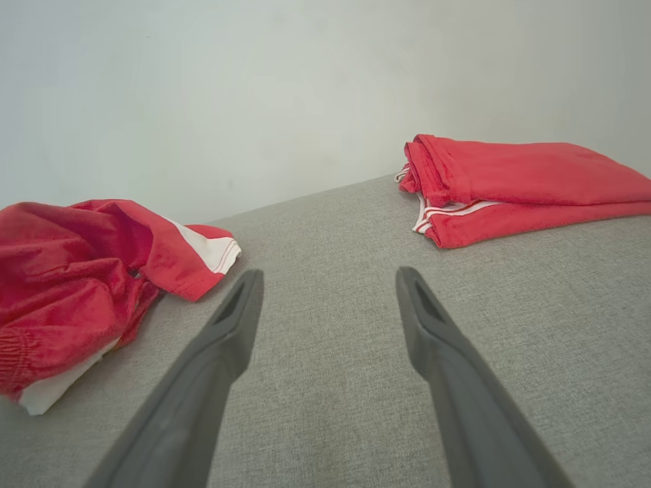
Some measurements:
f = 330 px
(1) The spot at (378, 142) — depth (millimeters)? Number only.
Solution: 589
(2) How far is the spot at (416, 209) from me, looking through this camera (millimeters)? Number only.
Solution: 331
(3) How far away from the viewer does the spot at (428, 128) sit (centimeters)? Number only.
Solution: 58.1
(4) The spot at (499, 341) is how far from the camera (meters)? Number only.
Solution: 0.182
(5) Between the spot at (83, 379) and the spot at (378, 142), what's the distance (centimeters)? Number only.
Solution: 52.3
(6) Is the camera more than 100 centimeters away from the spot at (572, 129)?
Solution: Nope
